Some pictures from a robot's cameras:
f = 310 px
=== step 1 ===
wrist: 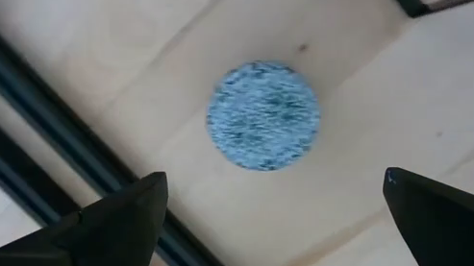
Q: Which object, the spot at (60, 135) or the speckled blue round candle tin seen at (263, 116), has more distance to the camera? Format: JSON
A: {"answer": "spot at (60, 135)"}
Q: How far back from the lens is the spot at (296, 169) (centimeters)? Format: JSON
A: {"answer_cm": 21.5}
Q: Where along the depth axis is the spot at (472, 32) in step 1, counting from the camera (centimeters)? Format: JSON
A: {"answer_cm": 17.7}
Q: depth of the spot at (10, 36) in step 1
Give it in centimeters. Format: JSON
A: {"answer_cm": 21.4}
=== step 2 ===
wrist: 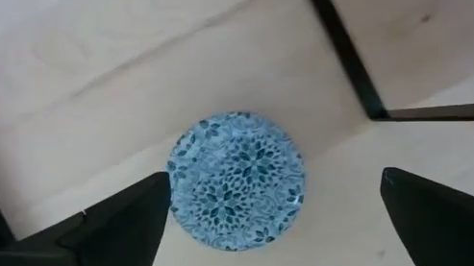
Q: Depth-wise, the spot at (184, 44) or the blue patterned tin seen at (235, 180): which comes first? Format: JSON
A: {"answer": "blue patterned tin seen at (235, 180)"}
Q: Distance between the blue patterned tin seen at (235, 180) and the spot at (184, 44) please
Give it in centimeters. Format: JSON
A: {"answer_cm": 8.2}
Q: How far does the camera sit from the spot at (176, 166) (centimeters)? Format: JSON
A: {"answer_cm": 14.1}
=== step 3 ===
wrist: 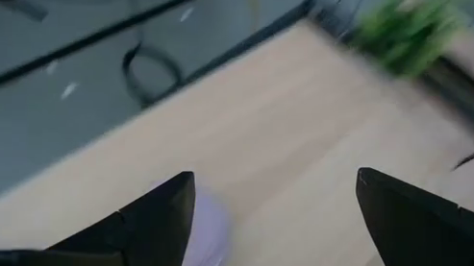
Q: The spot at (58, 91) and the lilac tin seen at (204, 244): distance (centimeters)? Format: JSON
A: {"answer_cm": 143.1}
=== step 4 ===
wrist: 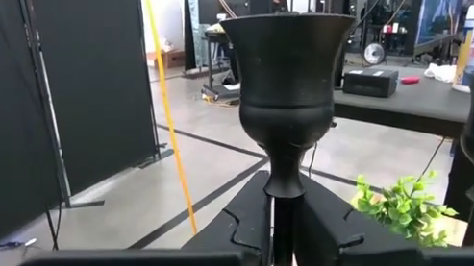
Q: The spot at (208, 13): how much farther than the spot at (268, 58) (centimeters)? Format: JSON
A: {"answer_cm": 452.4}
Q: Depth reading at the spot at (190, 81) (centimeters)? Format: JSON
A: {"answer_cm": 524.9}
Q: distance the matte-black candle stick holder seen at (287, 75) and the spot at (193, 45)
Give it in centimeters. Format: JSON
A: {"answer_cm": 521.1}
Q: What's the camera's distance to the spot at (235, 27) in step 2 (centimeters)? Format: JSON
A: {"answer_cm": 17.0}
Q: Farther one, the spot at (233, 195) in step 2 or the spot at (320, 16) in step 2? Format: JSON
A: {"answer": "spot at (320, 16) in step 2"}
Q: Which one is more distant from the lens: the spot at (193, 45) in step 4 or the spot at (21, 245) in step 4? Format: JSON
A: {"answer": "spot at (193, 45) in step 4"}
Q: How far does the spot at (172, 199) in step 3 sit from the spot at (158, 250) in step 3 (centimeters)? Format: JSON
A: {"answer_cm": 1.3}
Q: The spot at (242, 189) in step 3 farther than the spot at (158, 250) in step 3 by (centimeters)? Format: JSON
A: {"answer_cm": 15.7}
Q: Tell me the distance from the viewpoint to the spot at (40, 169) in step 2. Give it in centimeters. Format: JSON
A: {"answer_cm": 17.6}
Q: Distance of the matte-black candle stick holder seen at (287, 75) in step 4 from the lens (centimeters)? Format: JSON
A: {"answer_cm": 8.1}
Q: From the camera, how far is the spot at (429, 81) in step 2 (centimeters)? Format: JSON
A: {"answer_cm": 16.8}
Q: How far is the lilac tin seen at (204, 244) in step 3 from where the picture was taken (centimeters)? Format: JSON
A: {"answer_cm": 21.3}
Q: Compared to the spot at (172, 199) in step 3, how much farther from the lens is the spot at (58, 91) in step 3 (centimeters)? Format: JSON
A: {"answer_cm": 130.6}
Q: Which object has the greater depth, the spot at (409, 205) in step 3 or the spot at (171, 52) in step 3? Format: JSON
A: {"answer": "spot at (171, 52) in step 3"}
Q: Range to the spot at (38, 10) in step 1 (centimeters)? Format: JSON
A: {"answer_cm": 20.7}
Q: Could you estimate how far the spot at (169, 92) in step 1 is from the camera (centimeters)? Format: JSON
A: {"answer_cm": 21.1}
